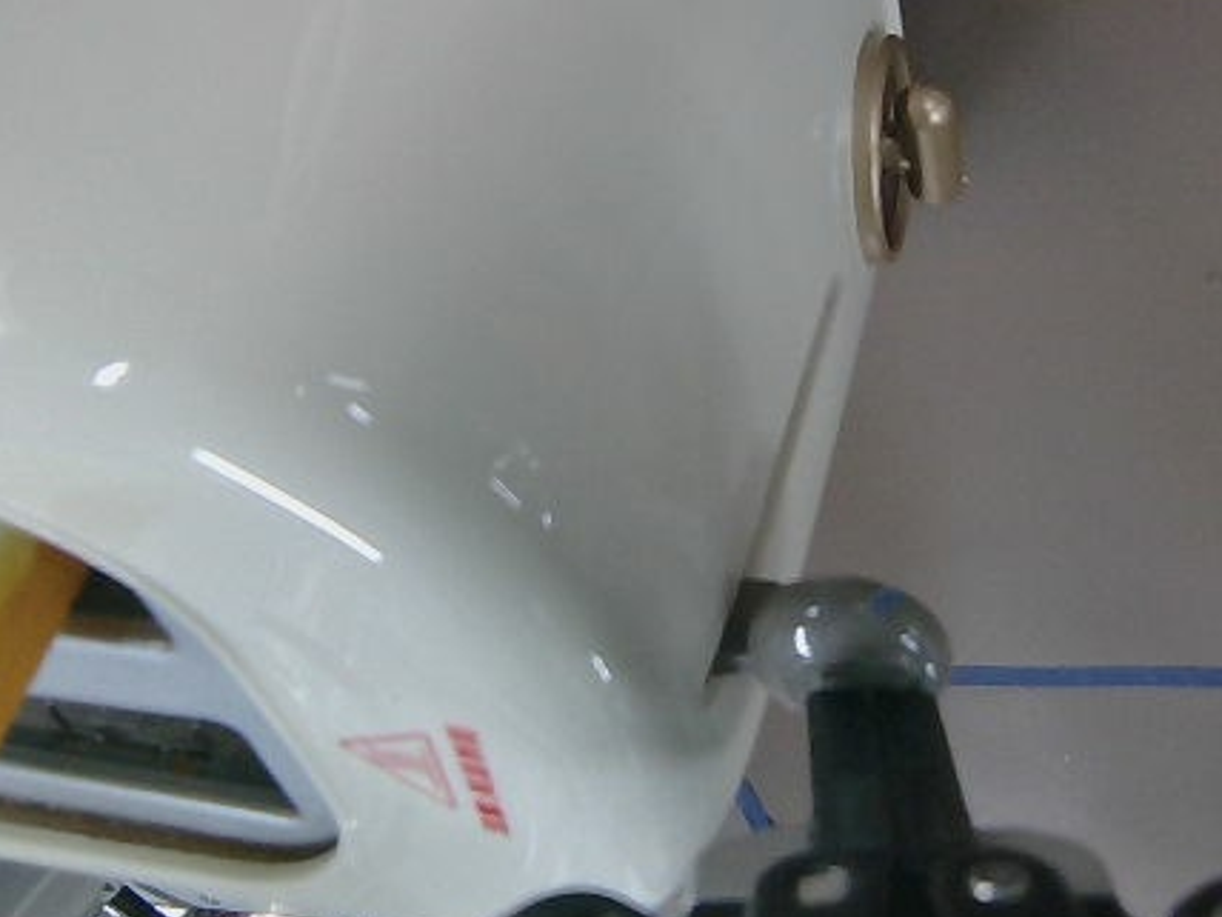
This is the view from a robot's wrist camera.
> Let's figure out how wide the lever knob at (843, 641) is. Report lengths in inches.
roughly 0.5 inches
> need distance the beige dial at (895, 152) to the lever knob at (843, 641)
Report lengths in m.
roughly 0.090 meters
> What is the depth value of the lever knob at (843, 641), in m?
roughly 0.152 meters
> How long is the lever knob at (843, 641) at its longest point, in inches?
roughly 0.9 inches
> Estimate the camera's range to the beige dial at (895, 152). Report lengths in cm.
roughly 21.6 centimeters
